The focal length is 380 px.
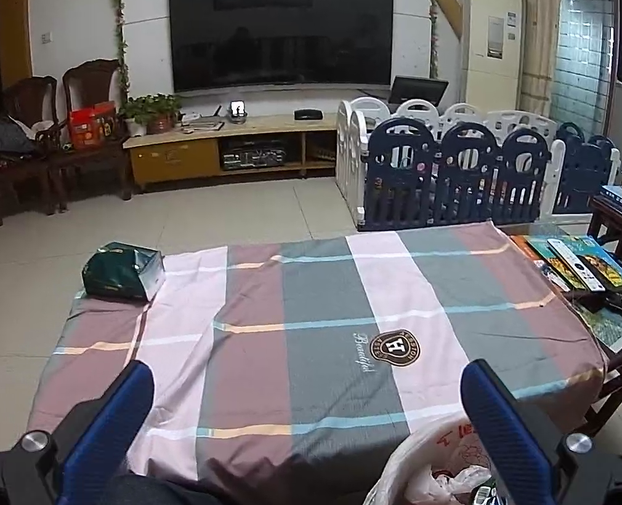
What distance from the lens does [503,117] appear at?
97.37 inches

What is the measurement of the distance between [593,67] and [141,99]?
335.2 cm

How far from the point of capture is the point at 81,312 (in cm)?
63.9

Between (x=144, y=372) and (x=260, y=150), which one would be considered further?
(x=260, y=150)

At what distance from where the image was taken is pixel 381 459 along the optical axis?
0.431 metres

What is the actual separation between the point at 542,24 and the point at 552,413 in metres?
3.062

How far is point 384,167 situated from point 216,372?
1485 millimetres

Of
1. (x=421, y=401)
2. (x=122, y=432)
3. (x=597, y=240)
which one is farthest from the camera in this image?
(x=597, y=240)

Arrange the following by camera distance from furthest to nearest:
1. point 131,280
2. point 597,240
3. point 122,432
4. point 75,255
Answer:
1. point 75,255
2. point 597,240
3. point 131,280
4. point 122,432

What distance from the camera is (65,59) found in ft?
7.407

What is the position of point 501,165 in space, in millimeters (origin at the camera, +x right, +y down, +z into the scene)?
(1039, -478, 1844)

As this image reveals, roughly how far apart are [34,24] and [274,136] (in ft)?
7.563

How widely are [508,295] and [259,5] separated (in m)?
2.586

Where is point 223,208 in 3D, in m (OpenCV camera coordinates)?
(-0.531, -0.272, 2.263)

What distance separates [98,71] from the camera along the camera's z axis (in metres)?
2.341

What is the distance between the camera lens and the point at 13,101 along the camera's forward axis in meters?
2.169

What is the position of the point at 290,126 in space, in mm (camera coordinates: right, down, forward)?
(-134, -855, 2467)

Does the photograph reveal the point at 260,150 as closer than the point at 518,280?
No

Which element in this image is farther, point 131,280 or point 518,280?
point 518,280

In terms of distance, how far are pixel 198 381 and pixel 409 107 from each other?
244.5 centimetres

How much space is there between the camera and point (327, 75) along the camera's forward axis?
266.6 cm

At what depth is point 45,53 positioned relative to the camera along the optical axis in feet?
7.153

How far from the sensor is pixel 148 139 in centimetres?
232.4
